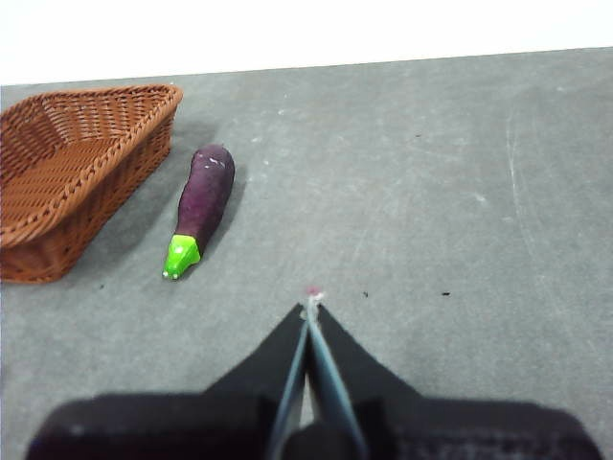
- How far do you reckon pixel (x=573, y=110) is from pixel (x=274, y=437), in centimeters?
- 53.4cm
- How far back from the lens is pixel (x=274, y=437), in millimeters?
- 77mm
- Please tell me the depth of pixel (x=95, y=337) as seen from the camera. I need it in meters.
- 0.281m
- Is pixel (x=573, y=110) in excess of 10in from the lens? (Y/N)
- Y
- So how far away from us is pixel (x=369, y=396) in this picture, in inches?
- 3.1in
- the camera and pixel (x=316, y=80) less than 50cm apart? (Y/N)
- N
